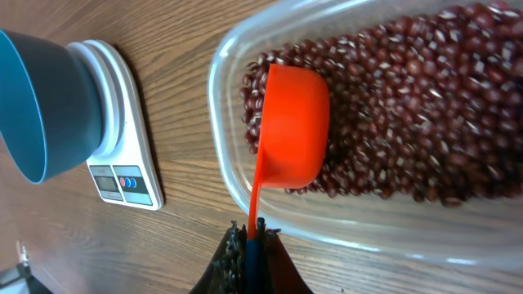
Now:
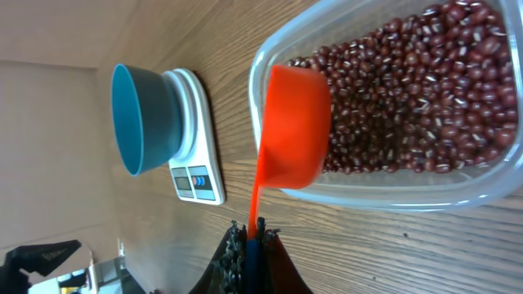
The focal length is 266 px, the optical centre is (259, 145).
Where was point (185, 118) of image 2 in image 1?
[107, 107]
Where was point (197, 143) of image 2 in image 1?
[125, 137]
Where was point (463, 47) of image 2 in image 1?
[480, 62]
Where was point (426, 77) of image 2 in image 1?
[430, 91]
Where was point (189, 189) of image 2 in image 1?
[115, 191]
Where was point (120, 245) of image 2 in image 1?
[21, 249]
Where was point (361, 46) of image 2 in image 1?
[352, 44]
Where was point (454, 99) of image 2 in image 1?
[466, 122]
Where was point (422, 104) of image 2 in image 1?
[422, 121]
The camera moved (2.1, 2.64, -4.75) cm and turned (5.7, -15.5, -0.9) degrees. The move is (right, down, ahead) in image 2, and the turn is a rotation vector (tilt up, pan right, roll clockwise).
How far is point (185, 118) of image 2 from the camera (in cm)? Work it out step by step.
Same point in image 1: (107, 107)
Lens distortion: small
With the camera's turn undone = (107, 107) rotated by (-5.7, 15.5, 0.9) degrees = (193, 135)
Shift in y = 135 - 118 = 17 px
Pixels from centre = 135 - 145 = -10 px
Depth = (focal length × move down - pixels from centre × move ahead) / shift = (266 × 2.64 - (-10) × (-4.75)) / 17 = (702.24 - 47.5) / 17 = 654.74 / 17 = 38.5 cm
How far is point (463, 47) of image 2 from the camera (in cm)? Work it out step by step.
Same point in image 1: (480, 62)
Lens distortion: small
With the camera's turn undone = (480, 62) rotated by (-5.7, 15.5, 0.9) degrees = (632, 73)
Shift in x = 632 - 463 = 169 px
Pixels from centre = 632 - 259 = 373 px
Depth = (focal length × move right - pixels from centre × move ahead) / shift = (266 × 2.1 - 373 × (-4.75)) / 169 = (558.6 - (-1771.75)) / 169 = 2330.35 / 169 = 13.8 cm
